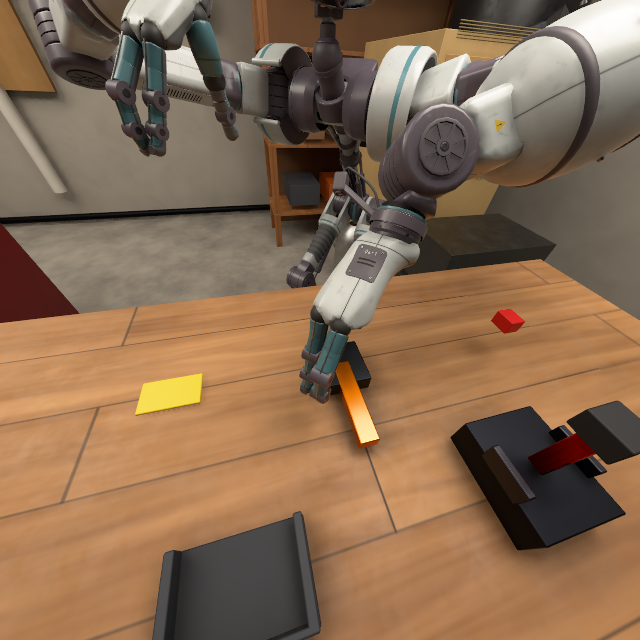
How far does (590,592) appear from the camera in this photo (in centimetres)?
25.8

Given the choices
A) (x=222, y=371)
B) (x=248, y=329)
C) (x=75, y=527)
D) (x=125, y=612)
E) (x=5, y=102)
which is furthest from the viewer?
(x=5, y=102)

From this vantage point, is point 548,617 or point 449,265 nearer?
point 548,617

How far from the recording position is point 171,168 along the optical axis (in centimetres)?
247.8

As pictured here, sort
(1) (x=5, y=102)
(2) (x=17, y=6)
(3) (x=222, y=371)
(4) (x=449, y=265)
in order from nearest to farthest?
(3) (x=222, y=371)
(4) (x=449, y=265)
(2) (x=17, y=6)
(1) (x=5, y=102)

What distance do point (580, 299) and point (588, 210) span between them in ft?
5.69

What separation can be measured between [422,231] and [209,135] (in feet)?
9.61

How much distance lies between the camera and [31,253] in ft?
6.63

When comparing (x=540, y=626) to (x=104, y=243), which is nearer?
(x=540, y=626)

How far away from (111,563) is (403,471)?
0.34 meters

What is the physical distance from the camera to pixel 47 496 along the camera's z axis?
0.29 m

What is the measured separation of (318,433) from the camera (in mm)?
359

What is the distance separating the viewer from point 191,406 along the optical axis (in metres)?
0.38

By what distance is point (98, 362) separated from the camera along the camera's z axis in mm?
426

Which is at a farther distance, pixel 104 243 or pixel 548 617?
pixel 104 243

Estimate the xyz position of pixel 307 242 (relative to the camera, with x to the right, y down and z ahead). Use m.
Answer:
(-0.119, -0.737, 2.363)

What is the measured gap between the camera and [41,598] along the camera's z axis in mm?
238

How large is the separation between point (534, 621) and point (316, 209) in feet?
7.61

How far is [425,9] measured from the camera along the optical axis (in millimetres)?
1759

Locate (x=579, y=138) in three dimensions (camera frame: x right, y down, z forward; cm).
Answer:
(24.3, -17.0, 23.2)

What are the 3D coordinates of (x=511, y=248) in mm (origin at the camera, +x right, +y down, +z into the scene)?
(842, -314, 1093)

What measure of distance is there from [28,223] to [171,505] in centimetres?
353.2

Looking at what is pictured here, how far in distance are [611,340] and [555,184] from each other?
80.24 inches
